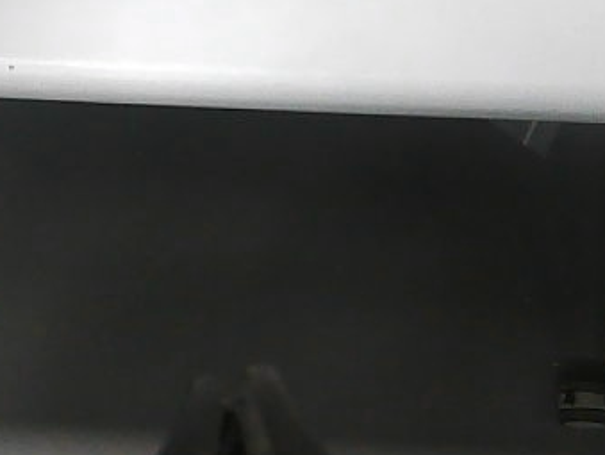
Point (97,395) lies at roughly 103.9 centimetres from the camera.
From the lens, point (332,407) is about 104.0 centimetres away.
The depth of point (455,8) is 38.2 centimetres.
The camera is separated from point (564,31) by 38.1 centimetres.
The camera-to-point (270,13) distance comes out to 37.6 centimetres.
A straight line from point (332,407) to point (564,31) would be 72.4 centimetres long.
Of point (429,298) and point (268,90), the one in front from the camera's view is point (268,90).
